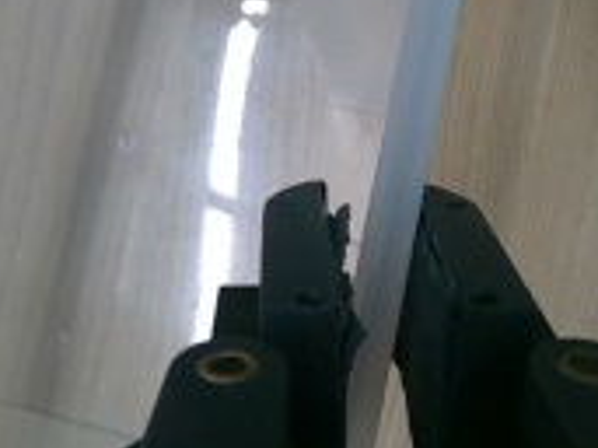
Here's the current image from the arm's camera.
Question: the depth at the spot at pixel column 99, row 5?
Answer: 19.8 centimeters, roughly.

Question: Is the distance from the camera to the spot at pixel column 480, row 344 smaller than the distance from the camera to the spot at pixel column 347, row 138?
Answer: yes

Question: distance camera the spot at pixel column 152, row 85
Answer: That's 19.5 centimeters.

